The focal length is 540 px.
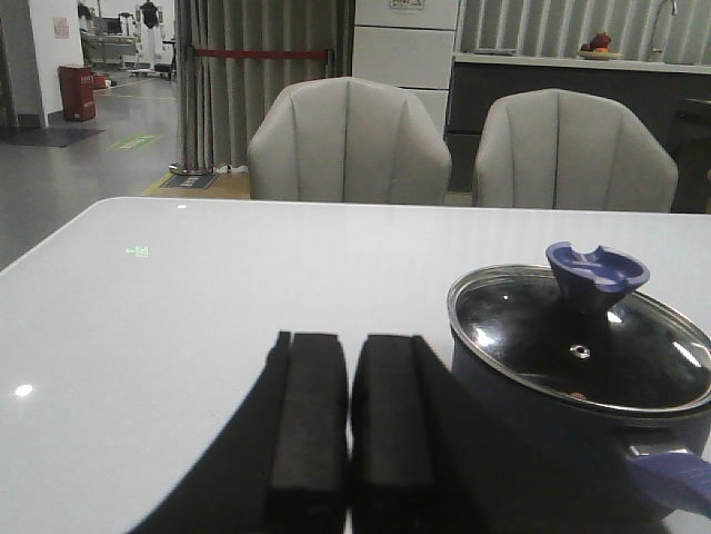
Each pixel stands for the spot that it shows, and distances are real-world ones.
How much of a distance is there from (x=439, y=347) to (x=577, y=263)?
7.34 inches

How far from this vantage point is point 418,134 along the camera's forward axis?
1280mm

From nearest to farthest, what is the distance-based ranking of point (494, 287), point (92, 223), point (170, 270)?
point (494, 287) → point (170, 270) → point (92, 223)

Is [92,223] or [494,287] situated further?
[92,223]

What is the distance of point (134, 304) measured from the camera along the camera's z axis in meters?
0.550

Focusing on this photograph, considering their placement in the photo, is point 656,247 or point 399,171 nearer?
point 656,247

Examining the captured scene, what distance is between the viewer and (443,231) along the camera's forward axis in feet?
2.644

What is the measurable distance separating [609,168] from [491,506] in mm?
1400

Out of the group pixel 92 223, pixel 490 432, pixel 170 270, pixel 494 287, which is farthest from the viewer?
pixel 92 223

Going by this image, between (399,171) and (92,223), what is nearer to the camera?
(92,223)

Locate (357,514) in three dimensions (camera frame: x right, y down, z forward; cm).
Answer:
(0.0, 4.1, 8.3)

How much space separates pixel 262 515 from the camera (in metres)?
0.069

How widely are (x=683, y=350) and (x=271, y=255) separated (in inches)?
18.34

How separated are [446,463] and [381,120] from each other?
128.0cm

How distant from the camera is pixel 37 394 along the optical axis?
41.1 centimetres

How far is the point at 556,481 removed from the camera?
7.6 cm

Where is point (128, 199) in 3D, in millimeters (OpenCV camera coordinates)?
(-363, -67, 871)

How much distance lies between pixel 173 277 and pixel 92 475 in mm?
294

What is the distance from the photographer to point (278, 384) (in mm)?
96

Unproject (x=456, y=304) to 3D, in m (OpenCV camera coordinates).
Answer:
(0.070, 0.043, 0.382)

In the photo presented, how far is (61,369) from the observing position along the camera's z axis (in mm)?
441

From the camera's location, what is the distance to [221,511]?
67mm

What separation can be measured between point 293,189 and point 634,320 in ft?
3.297
